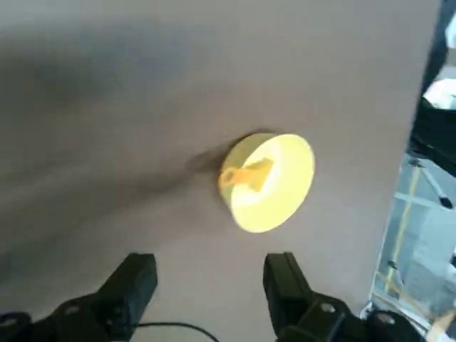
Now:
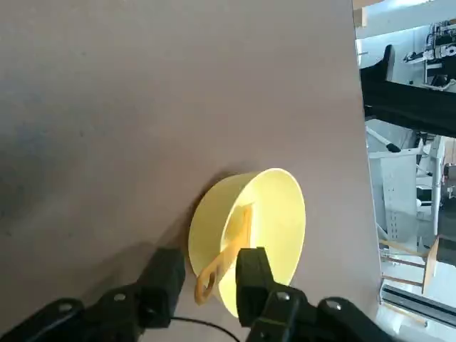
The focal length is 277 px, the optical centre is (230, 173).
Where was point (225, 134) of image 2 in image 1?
[272, 105]
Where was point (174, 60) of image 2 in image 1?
[256, 42]
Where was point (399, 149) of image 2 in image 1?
[451, 207]
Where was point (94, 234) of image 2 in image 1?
[171, 128]
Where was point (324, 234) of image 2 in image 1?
[324, 223]
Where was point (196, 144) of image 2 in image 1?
[250, 103]
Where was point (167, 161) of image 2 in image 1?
[227, 105]
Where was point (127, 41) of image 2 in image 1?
[232, 21]
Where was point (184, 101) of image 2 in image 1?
[253, 71]
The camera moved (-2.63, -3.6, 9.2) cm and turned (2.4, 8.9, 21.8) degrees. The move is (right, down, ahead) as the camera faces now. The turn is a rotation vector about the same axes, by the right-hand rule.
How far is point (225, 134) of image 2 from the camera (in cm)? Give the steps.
Same point in image 1: (272, 105)
Lens distortion: small
Corrected for the turn = (272, 105) rotated by (-2.4, -8.9, -21.8) degrees = (204, 115)
Parallax in x = 204 - 225 = -21 px
Pixels from centre = 204 - 230 = -26 px
Depth = (focal length * move right - pixels from centre * move ahead) / parallax = (277 * (-2.63) - (-26) * 9.2) / (-21) = (-728.51 - (-239.2)) / (-21) = -489.31 / (-21) = 23.3 cm
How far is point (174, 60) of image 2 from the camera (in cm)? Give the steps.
Same point in image 1: (256, 42)
Lens distortion: small
Corrected for the turn = (256, 42) rotated by (-2.4, -8.9, -21.8) degrees = (166, 62)
Parallax in x = 166 - 174 = -8 px, too small to triangulate
Estimated depth ~ 18.9 cm
